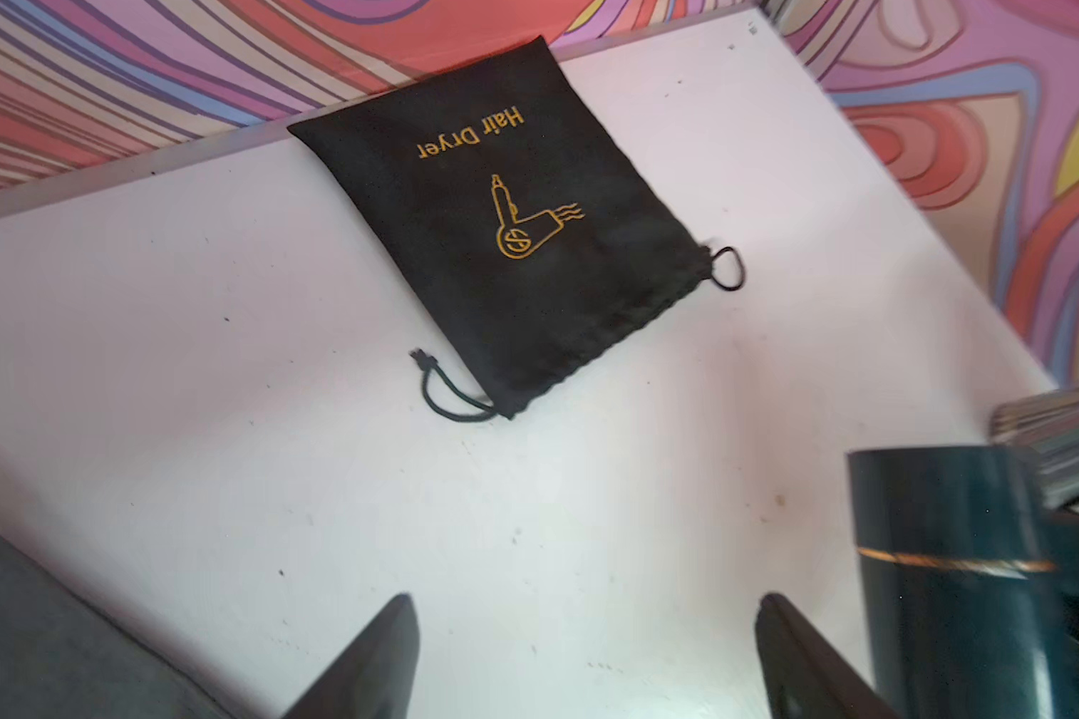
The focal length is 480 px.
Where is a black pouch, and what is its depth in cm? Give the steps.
Pixel: (539, 249)
Endpoints: (442, 75), (587, 362)
Apparent span = √((587 - 442)² + (362 - 75)²) = 322 px
Real span ≈ 23.5 cm
Distance = focal length × real span / apparent span = 480 × 23.5 / 322 = 35.0 cm
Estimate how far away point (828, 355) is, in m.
0.39
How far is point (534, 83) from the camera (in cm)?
38.7
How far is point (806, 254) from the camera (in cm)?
42.2
